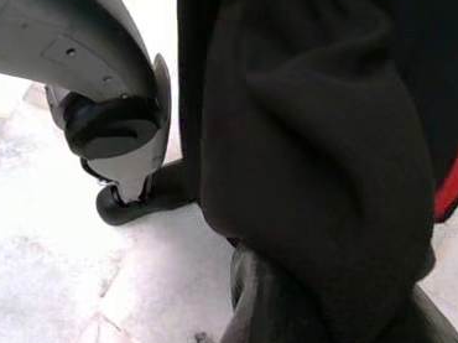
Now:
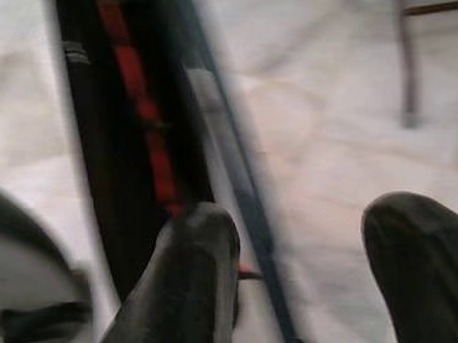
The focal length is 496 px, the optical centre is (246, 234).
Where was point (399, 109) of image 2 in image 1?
out of view
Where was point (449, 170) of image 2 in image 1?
out of view
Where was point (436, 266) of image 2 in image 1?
on the gripper
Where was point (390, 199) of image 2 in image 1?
on the gripper
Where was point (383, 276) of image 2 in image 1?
on the gripper
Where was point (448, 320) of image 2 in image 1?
on the gripper
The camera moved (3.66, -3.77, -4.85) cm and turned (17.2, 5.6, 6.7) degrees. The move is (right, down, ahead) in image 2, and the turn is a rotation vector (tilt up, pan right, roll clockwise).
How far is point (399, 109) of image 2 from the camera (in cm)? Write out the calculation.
Same point in image 1: out of view, so can't triangulate
Depth by eye ~ 103.4 cm
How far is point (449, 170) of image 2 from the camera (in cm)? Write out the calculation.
Same point in image 1: out of view, so can't triangulate
Depth by eye ~ 96.0 cm
